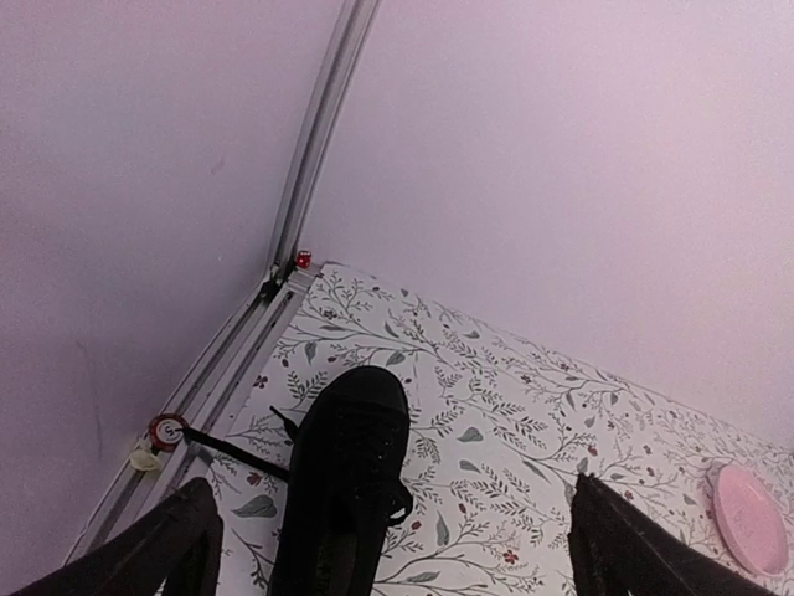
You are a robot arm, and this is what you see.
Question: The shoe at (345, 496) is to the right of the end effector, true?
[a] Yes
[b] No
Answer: [b] No

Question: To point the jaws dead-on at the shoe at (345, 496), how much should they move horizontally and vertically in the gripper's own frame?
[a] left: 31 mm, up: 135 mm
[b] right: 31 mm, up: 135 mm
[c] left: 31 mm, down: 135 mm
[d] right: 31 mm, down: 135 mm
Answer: [c] left: 31 mm, down: 135 mm

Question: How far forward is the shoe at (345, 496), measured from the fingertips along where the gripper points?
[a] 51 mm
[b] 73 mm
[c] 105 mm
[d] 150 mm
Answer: [c] 105 mm

